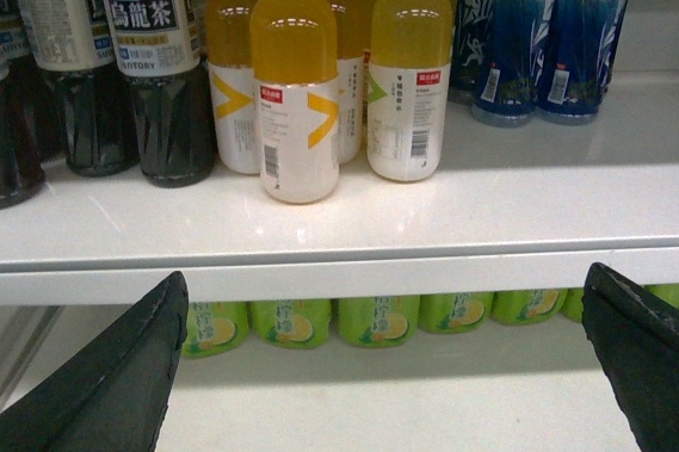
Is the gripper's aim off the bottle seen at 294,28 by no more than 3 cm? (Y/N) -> N
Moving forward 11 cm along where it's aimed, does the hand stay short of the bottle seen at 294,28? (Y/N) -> Y
